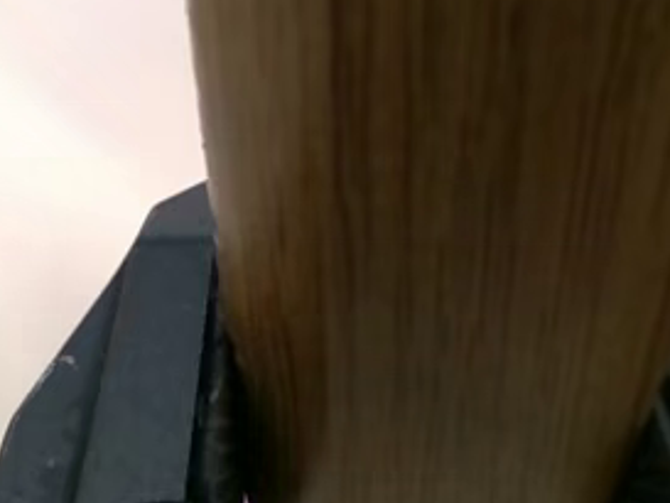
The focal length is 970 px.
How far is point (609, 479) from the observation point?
0.07 m

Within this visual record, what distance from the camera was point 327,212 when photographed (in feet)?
0.18

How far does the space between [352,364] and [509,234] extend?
0.01 meters

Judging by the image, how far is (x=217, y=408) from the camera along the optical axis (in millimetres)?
66

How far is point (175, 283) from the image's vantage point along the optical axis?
0.07m

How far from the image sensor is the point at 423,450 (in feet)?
0.22

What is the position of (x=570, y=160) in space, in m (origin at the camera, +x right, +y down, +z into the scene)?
(0.013, -0.005, 0.053)

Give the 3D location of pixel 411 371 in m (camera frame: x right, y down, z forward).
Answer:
(0.005, 0.007, 0.062)

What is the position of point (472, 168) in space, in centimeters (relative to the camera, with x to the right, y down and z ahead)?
(0.7, -0.5, 5.2)

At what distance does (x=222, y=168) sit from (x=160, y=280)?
17mm

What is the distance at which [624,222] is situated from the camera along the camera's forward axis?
0.182ft

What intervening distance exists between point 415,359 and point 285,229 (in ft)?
0.04

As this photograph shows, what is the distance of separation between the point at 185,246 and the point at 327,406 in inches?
0.71

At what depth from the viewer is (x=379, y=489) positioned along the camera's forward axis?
0.07 metres

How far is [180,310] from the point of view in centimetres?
6.9

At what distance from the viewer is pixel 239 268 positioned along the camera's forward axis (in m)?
0.06
